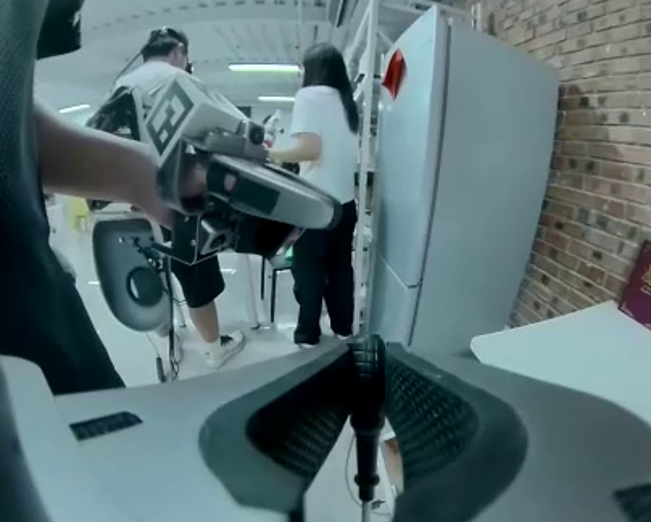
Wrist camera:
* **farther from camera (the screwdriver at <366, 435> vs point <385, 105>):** point <385, 105>
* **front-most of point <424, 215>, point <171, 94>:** point <171, 94>
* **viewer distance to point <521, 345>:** 40.4 cm
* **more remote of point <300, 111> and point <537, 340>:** point <300, 111>
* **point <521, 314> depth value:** 87.3 cm
